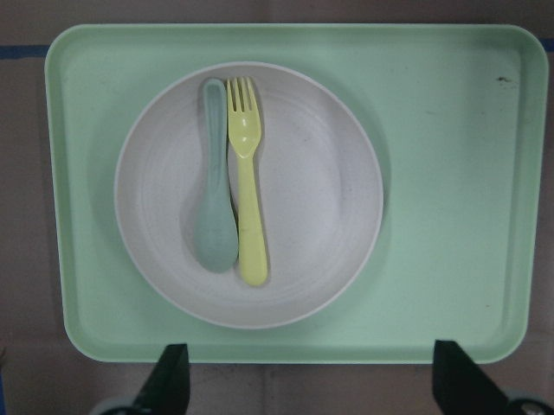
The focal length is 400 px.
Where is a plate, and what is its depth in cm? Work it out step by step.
Location: (318, 173)
Endpoints: (152, 100), (343, 290)
Apparent size = sqrt((343 - 152)^2 + (290 - 100)^2) = 269 px
Real size ≈ 20.1 cm
Distance from the camera = focal length * real size / apparent size = 400 * 20.1 / 269 = 29.9 cm
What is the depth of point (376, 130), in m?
0.32
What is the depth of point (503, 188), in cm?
32.3
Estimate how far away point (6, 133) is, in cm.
32.1
